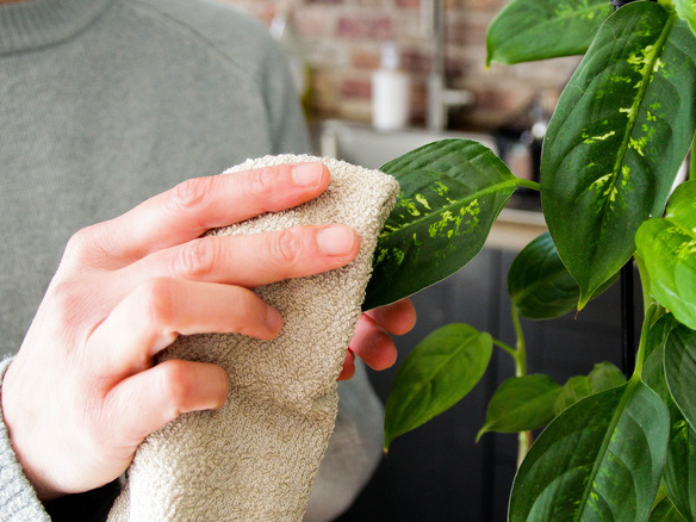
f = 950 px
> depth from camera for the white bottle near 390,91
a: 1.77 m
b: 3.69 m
a
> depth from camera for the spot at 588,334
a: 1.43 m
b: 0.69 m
a
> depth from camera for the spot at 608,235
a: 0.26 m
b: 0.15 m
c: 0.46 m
c
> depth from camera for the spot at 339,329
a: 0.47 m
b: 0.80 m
a
